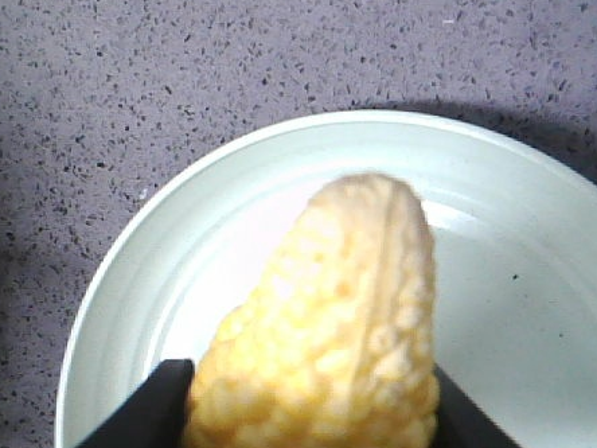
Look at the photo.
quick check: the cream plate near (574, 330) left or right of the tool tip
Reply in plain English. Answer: The lateral correction needed for the cream plate near (574, 330) is to the right.
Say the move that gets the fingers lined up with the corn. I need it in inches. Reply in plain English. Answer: In the wrist camera view, aligning the jaws with the corn takes a move of 0.1 inches right and 0.8 inches up.
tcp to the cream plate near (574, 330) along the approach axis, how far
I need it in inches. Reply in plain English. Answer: The cream plate near (574, 330) lies ahead of the gripper tips, along the gripper axis, by 2.3 inches.
